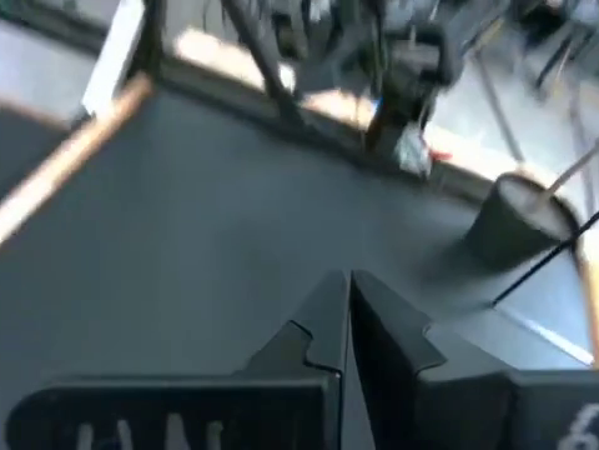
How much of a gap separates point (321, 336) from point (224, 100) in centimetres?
57.5

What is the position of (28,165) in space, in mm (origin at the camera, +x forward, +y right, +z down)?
(420, -273, -60)

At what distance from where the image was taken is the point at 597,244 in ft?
1.25

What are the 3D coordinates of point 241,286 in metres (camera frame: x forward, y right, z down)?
(0.410, -0.057, 0.061)

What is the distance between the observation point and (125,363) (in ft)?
1.08

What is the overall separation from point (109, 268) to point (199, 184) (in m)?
0.15

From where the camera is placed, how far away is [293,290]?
0.42 metres

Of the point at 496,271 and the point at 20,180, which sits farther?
the point at 496,271

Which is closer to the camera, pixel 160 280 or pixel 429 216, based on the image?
pixel 160 280

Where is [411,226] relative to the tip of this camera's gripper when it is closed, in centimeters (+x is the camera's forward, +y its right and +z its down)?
(44.8, 13.8, -1.6)

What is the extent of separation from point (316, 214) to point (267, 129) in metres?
0.17

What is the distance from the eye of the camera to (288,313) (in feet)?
1.33

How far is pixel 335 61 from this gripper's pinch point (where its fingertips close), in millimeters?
280

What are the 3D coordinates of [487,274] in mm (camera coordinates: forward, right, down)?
(537, 252, 66)

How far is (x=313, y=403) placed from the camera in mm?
35

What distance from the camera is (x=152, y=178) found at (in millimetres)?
470

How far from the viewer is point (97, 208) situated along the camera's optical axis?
1.372ft

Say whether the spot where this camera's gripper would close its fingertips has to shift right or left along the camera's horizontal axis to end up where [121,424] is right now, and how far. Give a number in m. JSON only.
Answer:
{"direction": "left", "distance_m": 0.030}

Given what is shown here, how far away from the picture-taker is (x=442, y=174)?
65.2cm

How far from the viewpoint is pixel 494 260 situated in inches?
21.40

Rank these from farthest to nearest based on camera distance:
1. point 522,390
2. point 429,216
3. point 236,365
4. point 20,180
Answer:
point 429,216, point 20,180, point 236,365, point 522,390

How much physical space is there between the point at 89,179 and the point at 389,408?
0.44 metres

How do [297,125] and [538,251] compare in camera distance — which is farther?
[297,125]

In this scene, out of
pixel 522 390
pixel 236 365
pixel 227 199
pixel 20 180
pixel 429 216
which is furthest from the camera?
pixel 429 216

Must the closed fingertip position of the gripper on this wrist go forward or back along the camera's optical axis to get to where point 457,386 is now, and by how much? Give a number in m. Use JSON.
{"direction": "back", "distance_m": 0.059}

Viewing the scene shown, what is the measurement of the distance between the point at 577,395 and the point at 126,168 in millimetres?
490

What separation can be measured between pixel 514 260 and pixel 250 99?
437 millimetres
